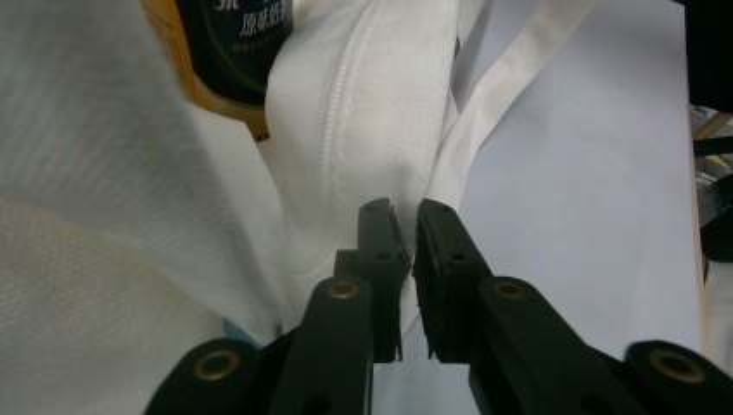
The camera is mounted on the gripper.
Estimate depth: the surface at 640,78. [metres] 0.27 m
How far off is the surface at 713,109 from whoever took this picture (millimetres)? 1386 mm
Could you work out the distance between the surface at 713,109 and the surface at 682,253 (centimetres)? 168 cm
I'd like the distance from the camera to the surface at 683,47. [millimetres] 302 mm
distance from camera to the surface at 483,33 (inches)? 10 in
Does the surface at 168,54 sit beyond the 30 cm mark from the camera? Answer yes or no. No
